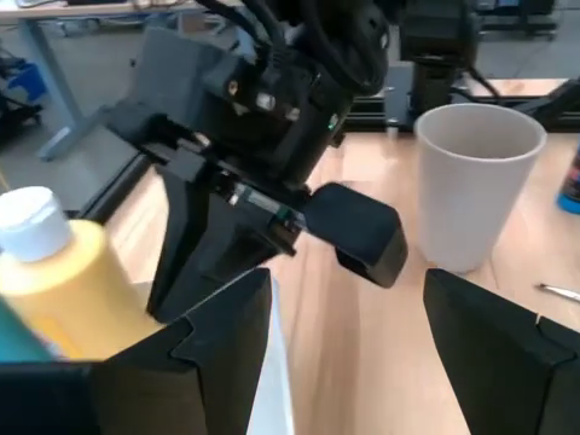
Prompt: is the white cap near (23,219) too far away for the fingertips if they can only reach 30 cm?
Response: No

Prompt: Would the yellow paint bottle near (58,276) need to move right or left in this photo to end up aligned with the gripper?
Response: Right

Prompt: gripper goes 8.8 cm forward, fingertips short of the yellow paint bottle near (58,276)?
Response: No

